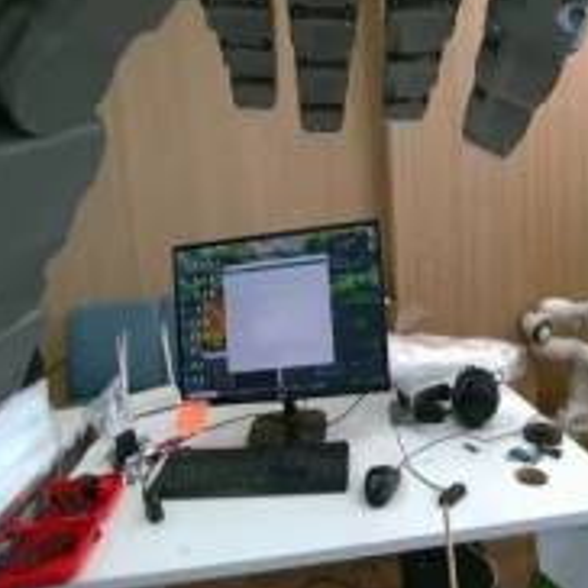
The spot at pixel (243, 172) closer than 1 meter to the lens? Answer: No.
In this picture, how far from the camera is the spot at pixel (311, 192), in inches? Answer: 108.5 inches.
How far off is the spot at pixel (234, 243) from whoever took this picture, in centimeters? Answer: 113.8 centimeters.
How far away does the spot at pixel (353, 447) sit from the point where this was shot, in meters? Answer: 1.049 meters.
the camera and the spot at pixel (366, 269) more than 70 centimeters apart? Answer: Yes.
